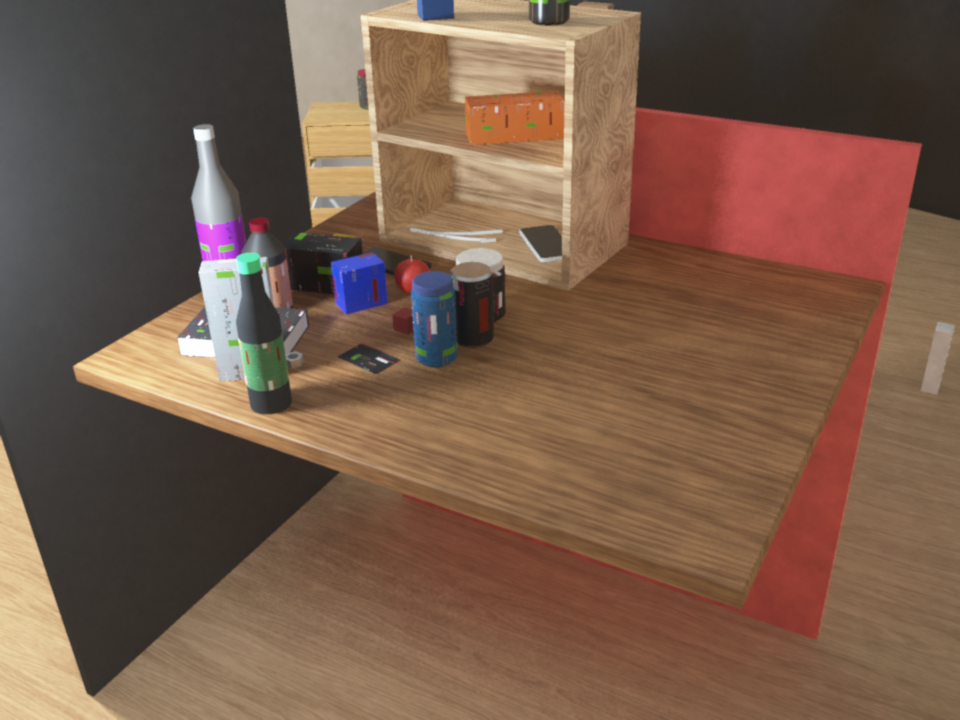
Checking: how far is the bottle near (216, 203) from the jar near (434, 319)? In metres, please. About 0.44 meters apart.
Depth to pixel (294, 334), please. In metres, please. 1.56 meters.
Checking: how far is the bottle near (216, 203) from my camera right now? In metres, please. It's about 1.60 meters away.
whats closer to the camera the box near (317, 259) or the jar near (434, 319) The jar sits closer.
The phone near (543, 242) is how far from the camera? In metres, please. I'd say 1.83 meters.
